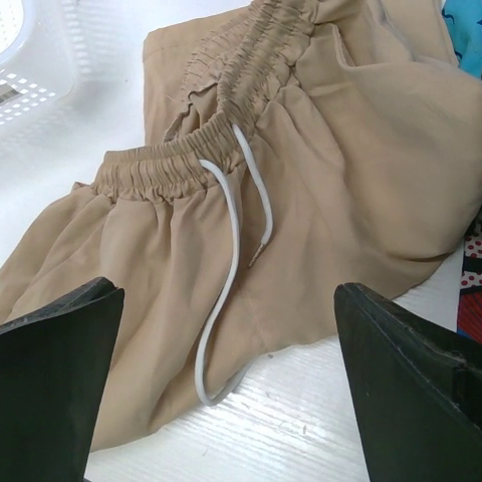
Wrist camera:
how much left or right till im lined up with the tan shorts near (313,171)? 5.7 centimeters to the right.
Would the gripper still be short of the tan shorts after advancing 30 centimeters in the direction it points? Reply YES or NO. NO.
